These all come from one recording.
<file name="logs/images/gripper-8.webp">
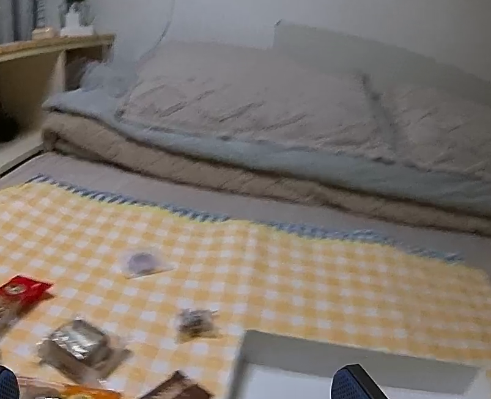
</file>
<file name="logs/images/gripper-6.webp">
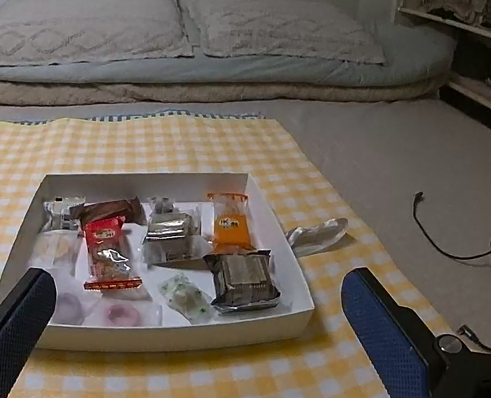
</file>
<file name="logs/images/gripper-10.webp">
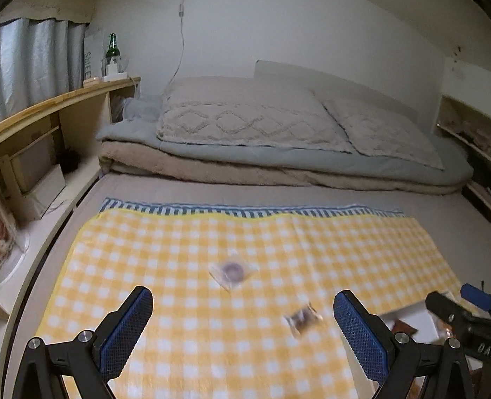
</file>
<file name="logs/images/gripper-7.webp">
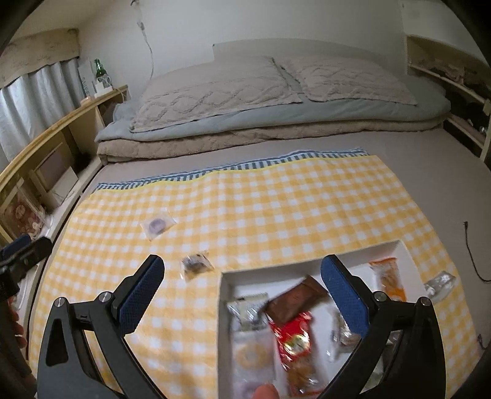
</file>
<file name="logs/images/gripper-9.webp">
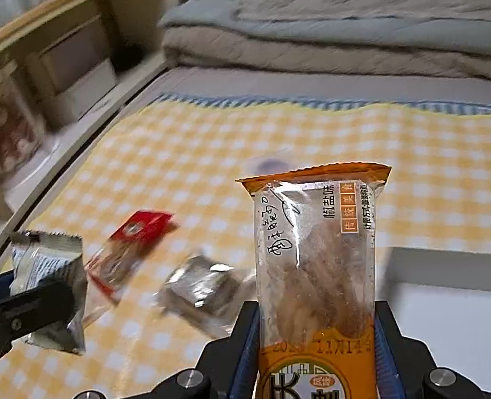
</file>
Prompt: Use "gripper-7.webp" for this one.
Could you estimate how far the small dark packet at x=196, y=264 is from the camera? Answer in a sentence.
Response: The distance between the lens and the small dark packet at x=196, y=264 is 12.0 inches.

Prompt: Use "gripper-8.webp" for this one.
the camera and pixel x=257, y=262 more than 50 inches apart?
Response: no

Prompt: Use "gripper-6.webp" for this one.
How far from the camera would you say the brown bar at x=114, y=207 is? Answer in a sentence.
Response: The brown bar at x=114, y=207 is at a depth of 17.5 inches.

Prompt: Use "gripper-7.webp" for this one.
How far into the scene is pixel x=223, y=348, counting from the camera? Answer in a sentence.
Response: The distance between the lens and pixel x=223, y=348 is 7.3 inches.

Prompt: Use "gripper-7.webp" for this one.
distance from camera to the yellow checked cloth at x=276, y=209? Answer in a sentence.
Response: The z-distance from the camera to the yellow checked cloth at x=276, y=209 is 15.0 inches.

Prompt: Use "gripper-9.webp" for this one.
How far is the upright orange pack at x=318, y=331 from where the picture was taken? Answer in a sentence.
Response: The upright orange pack at x=318, y=331 is at a depth of 3.9 inches.

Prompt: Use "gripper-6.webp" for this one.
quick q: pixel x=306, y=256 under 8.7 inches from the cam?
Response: no

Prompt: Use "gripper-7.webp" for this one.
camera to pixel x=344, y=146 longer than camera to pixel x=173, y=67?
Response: no

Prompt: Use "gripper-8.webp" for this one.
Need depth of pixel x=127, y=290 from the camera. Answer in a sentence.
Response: The estimated depth of pixel x=127, y=290 from the camera is 19.0 inches.

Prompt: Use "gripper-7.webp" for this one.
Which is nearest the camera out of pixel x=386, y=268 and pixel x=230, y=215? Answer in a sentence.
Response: Weighing pixel x=386, y=268 against pixel x=230, y=215 for camera distance, the nearer is pixel x=386, y=268.

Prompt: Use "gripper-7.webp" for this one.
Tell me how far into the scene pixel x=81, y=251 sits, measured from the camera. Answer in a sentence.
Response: Measured from the camera, pixel x=81, y=251 is 13.1 inches away.

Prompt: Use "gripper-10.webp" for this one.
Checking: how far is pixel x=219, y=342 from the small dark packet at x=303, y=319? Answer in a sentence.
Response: A straight line from pixel x=219, y=342 to the small dark packet at x=303, y=319 would be 5.3 inches long.

